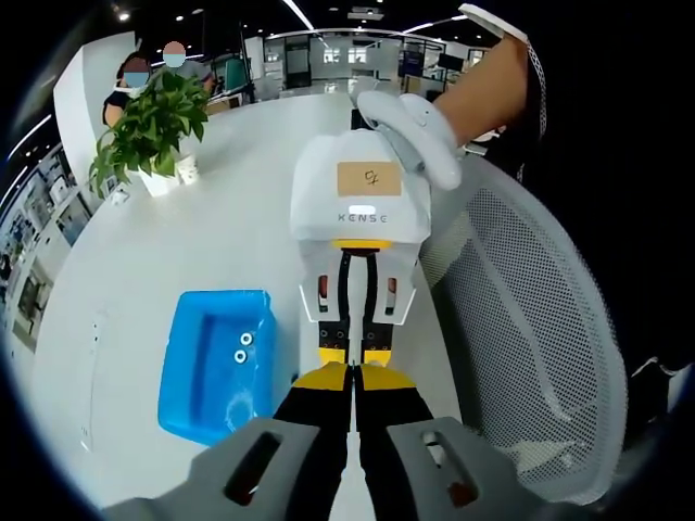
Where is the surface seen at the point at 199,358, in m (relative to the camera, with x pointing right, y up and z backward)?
(-0.185, -0.118, -0.213)

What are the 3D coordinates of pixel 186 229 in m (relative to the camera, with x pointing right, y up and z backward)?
(-0.332, 0.063, -0.368)

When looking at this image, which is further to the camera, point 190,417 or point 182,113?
point 182,113

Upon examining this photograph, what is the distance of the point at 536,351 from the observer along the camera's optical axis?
165mm

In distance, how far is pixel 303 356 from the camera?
9.20 inches

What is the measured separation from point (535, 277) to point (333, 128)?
75.2 cm

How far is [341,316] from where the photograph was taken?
16.0 cm

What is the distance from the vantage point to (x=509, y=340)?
0.653 ft

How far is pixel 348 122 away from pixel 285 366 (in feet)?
2.76

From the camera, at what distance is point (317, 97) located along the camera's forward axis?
3.968ft

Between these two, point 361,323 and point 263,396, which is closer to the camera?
point 263,396

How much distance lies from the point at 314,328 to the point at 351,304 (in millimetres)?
54

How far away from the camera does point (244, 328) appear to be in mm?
247

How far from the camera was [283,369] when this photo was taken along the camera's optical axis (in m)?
0.22

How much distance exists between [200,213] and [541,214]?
1.869 ft

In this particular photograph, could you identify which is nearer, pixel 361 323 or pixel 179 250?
pixel 361 323

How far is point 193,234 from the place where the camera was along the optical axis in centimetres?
35.7

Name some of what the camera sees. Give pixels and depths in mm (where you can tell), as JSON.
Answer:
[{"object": "white mesh chair", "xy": [521, 326]}, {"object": "container", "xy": [212, 364], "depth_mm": 214}]
